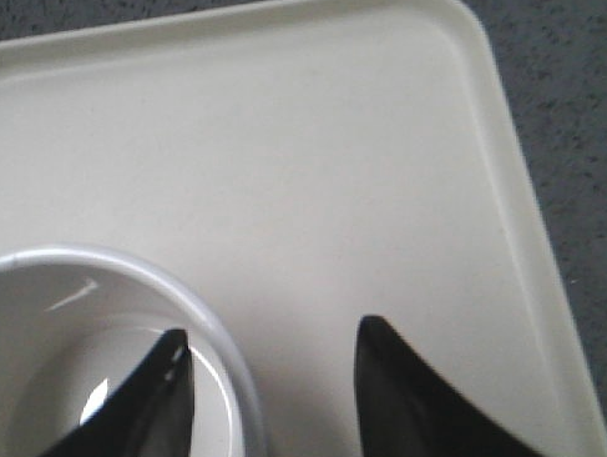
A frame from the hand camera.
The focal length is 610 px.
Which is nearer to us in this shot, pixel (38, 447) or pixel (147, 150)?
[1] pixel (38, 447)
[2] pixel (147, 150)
1
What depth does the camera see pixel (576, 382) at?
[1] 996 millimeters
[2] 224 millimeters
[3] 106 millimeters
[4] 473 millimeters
2
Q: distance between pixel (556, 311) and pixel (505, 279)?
20 millimeters
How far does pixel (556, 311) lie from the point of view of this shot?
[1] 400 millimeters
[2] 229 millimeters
2
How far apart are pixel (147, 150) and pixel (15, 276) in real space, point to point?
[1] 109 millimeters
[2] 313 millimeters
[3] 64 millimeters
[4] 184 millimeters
1
